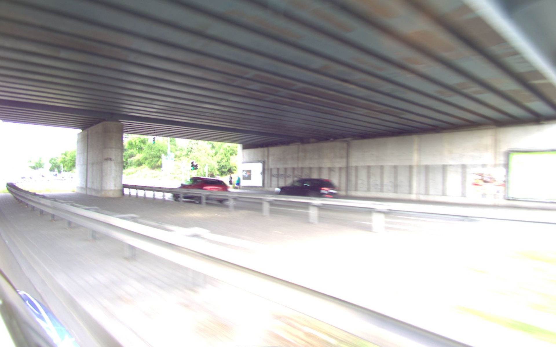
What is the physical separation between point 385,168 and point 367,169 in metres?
1.38

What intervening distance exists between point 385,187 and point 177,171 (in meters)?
66.4

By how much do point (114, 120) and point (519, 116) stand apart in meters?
24.7

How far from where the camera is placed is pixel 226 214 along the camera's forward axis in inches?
409

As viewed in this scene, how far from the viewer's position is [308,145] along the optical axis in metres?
26.8

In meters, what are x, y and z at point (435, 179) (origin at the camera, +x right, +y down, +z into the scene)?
(10.70, 0.47, 19.14)

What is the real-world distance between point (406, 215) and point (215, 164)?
65.2 m

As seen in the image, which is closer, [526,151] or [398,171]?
[526,151]

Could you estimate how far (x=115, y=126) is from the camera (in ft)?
60.0

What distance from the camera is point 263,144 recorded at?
3215 cm

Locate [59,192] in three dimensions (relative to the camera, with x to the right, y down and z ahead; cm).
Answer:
(-1544, 139, 2087)

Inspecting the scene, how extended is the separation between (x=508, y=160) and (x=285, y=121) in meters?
13.1

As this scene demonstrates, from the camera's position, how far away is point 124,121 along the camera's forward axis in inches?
791

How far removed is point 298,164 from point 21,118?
21.5 meters

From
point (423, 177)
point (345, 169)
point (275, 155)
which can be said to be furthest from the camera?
point (275, 155)

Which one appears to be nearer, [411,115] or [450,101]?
[450,101]

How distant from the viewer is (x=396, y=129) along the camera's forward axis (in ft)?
68.2

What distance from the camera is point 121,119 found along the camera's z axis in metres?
19.5

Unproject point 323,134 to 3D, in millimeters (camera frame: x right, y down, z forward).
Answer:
(4117, -3068, 23865)

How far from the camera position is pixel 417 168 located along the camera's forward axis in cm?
1998

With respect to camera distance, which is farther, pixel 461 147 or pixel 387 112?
pixel 461 147

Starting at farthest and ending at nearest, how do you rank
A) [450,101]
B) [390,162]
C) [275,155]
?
[275,155] → [390,162] → [450,101]

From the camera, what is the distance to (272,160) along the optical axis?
3026cm
